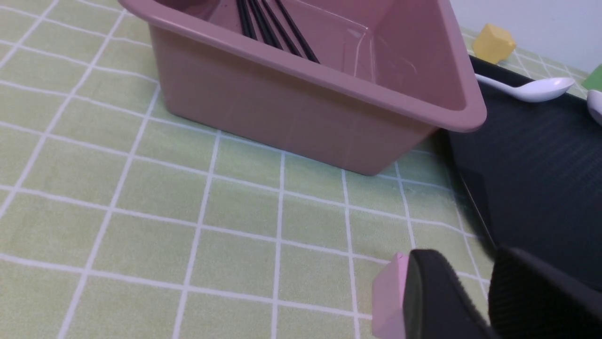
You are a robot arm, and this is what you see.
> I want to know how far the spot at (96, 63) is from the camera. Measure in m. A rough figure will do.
0.31 meters.
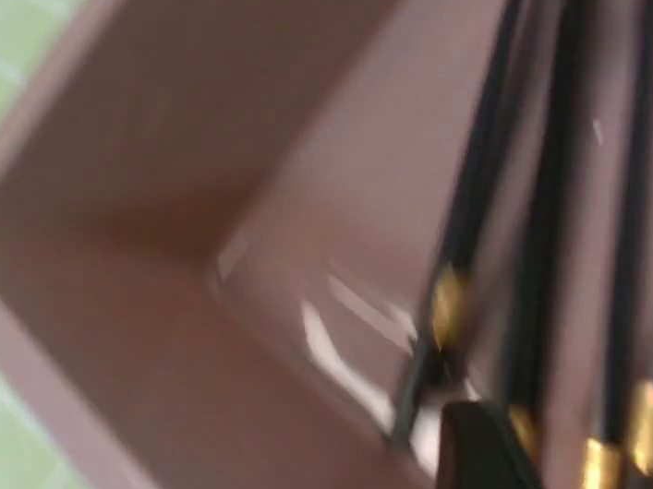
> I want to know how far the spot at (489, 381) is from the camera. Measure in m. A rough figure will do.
0.25 meters.
